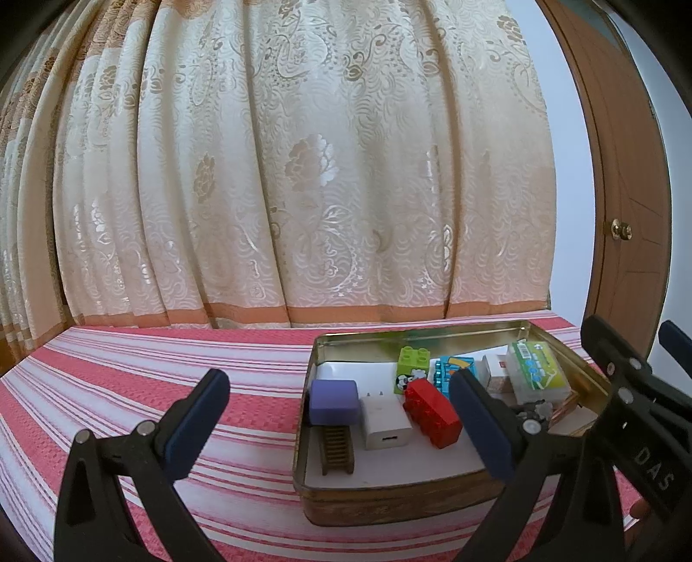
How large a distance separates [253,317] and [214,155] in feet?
0.92

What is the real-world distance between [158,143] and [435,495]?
55.2cm

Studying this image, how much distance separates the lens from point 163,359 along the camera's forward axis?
1.100 feet

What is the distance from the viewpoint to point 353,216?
379 mm

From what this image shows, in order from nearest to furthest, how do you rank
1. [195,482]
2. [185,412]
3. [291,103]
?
[185,412] → [195,482] → [291,103]

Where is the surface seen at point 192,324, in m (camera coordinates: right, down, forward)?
(-0.273, 0.054, 0.438)

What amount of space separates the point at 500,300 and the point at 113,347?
0.73m

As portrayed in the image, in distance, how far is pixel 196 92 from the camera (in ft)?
1.08

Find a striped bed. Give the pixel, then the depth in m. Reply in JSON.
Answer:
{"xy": [130, 381], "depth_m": 0.270}

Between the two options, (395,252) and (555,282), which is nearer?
(395,252)

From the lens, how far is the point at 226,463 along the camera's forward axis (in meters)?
0.18

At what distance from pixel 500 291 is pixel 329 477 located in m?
0.43

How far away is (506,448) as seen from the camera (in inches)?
2.21

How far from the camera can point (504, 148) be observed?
326mm

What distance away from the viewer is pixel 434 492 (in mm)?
112

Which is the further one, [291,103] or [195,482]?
[291,103]

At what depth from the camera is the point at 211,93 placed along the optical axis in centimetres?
29.7

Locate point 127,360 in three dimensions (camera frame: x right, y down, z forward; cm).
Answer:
(-34.3, 10.6, 32.0)
